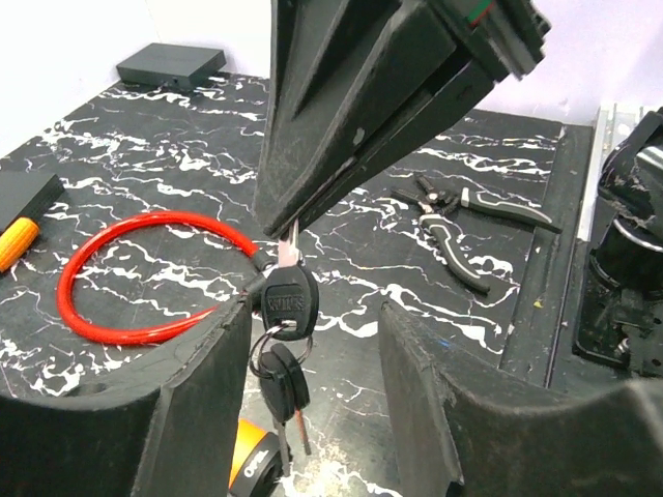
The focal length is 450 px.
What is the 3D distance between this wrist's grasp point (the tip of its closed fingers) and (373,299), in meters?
0.261

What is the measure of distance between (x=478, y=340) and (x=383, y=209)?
0.581 ft

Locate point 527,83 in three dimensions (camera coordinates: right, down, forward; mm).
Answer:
(256, -216, 590)

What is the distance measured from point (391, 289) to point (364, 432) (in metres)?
0.134

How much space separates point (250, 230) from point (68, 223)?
0.223 m

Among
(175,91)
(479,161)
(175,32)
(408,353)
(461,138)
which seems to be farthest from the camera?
(175,32)

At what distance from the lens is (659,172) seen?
0.977 feet

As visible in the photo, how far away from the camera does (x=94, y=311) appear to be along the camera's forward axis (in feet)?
1.375

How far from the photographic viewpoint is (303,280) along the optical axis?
0.136 metres

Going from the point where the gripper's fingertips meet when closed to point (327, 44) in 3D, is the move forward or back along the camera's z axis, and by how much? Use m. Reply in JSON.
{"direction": "back", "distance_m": 0.026}

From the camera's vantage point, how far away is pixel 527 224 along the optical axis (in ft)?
1.493

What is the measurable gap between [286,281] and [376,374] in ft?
0.779

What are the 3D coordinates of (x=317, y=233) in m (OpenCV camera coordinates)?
(-0.015, -0.016, 0.467)

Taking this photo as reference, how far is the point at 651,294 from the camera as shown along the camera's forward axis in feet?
1.213

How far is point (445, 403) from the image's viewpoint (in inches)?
2.80

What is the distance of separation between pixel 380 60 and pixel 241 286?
1.130 ft

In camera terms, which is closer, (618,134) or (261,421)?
(261,421)

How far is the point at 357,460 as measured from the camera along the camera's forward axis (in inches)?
12.21

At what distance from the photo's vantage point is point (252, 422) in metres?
0.333

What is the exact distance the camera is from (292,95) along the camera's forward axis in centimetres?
14.0

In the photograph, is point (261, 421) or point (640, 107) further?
point (640, 107)

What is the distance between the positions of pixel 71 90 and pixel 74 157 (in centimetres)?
16.5

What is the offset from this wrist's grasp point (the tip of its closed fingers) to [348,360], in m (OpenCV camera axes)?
(0.020, 0.072, 0.215)

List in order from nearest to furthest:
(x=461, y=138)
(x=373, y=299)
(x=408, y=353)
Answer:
(x=408, y=353) < (x=373, y=299) < (x=461, y=138)

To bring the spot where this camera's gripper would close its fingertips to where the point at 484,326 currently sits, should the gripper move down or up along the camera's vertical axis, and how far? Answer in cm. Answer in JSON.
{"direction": "down", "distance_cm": 4.6}

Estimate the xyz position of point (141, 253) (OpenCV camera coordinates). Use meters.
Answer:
(-0.201, 0.005, 0.468)
